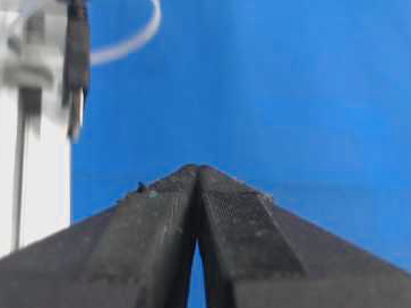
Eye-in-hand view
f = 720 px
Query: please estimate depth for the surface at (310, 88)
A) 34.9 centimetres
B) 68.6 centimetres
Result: A) 34.9 centimetres
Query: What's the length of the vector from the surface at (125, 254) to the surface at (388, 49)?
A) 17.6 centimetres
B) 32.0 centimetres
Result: B) 32.0 centimetres
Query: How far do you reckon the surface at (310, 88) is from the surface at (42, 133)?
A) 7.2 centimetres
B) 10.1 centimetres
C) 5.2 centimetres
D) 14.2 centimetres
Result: D) 14.2 centimetres
